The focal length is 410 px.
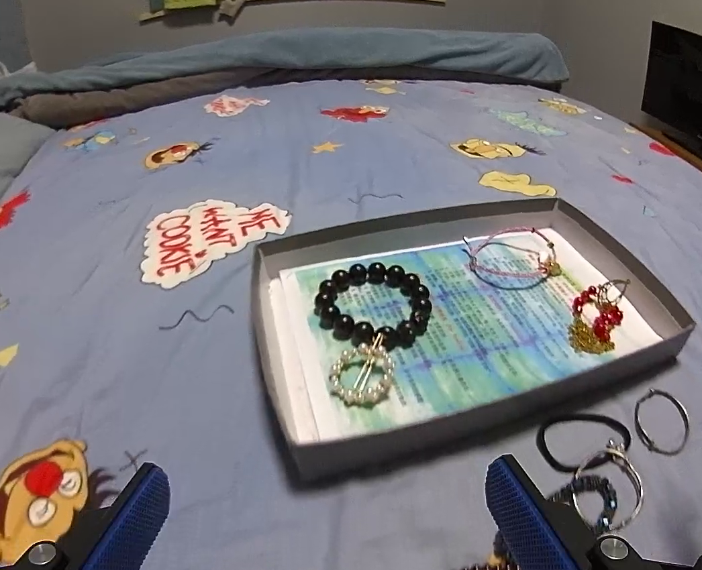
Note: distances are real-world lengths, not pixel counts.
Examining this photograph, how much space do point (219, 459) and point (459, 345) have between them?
167 millimetres

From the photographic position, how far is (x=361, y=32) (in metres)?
1.05

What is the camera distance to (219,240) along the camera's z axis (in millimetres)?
377

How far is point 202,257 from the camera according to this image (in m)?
0.36

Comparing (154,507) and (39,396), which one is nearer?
(154,507)

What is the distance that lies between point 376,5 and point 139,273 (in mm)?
2212

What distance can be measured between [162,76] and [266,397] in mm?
1040

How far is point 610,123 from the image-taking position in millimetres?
836

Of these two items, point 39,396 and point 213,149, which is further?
point 213,149

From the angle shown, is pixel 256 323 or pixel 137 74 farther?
pixel 137 74

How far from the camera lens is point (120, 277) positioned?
0.34m

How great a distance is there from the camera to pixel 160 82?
924 millimetres

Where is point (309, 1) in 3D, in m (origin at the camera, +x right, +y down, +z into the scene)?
(-0.191, -1.528, 1.813)

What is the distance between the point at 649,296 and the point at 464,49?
1.06 metres

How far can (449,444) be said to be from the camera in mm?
201

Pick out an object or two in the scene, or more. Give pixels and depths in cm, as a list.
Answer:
- green-blue printed sheet (470, 338): 27.0 cm

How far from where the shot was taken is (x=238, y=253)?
14.07 inches

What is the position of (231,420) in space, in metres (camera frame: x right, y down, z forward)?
(-0.069, 0.077, 0.224)
